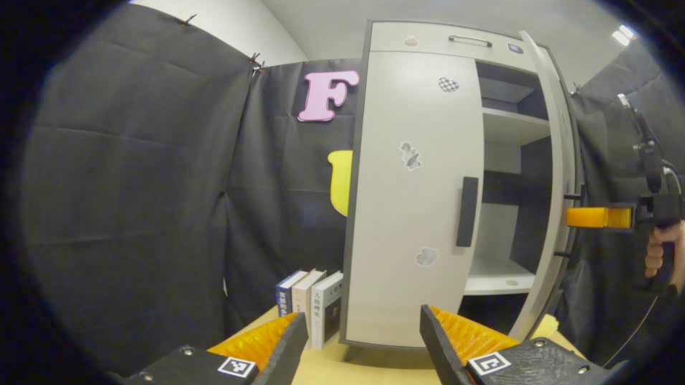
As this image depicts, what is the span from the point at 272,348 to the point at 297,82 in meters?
1.250

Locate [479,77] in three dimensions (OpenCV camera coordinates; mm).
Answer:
(378, -377, 487)

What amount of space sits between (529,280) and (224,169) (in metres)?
1.288

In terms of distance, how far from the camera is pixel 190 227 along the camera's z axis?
2.662 ft

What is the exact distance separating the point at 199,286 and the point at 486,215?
3.987 ft

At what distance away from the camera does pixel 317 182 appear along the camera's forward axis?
3.312ft

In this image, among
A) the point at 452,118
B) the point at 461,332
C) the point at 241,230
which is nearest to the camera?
the point at 461,332

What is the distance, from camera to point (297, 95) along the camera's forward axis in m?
1.061

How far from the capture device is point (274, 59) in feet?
5.663

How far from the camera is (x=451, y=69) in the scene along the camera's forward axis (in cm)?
41.8

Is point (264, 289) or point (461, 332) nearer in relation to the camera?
point (461, 332)

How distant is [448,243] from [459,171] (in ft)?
0.552

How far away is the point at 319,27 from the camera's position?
1.835 metres

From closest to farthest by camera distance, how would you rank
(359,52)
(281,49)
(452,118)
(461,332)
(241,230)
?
(461,332), (452,118), (241,230), (281,49), (359,52)

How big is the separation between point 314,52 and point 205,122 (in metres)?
2.171

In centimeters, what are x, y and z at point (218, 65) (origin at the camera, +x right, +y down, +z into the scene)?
(-64.2, -73.5, 87.4)

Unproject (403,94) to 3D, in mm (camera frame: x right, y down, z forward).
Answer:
(130, -245, 449)

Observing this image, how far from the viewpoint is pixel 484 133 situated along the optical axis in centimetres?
58.2

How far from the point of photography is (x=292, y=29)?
185.6 cm

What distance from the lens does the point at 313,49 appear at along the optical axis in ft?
7.435

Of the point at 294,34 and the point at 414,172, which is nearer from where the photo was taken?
the point at 414,172

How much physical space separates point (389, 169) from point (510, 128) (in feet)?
1.270

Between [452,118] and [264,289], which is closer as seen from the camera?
[452,118]
